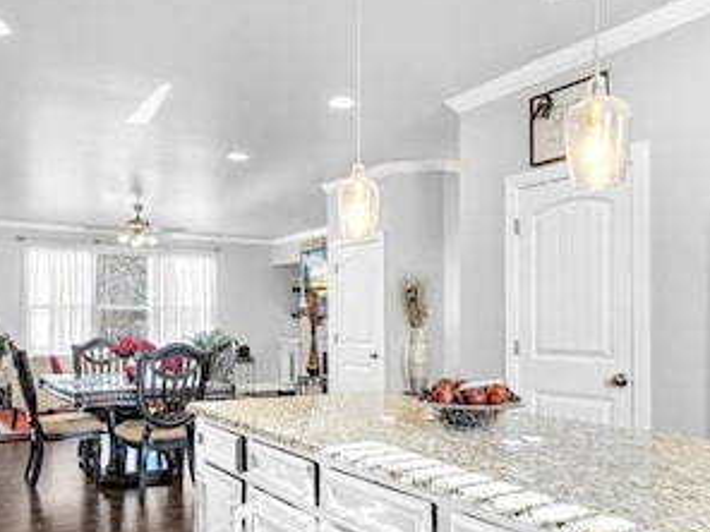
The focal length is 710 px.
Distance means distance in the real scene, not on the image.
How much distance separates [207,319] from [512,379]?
25.7ft

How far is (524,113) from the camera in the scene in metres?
4.15

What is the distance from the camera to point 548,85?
157 inches

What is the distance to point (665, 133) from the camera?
11.1ft

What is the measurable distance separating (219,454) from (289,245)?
9110 millimetres

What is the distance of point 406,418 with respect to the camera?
2.36m

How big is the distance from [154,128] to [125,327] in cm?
602

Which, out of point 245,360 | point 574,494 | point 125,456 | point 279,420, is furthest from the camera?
point 245,360

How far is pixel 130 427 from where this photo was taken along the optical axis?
15.4ft

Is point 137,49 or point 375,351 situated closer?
point 137,49

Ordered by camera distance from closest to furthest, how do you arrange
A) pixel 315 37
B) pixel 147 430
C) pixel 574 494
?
1. pixel 574 494
2. pixel 315 37
3. pixel 147 430

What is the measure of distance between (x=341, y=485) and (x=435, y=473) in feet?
1.19

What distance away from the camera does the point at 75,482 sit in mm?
5006

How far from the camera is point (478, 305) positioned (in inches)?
174

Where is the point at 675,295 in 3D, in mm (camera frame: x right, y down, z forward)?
(1450, 147, 3298)

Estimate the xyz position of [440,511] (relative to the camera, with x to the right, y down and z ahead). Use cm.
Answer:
(18, 52, 147)

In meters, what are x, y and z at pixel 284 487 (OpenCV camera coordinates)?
(-0.21, 0.66, 2.04)

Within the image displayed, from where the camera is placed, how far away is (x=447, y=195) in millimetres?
6366

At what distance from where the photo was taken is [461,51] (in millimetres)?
3815

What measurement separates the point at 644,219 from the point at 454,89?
58.8 inches

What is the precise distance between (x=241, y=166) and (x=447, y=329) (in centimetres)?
234

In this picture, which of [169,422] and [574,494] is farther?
[169,422]
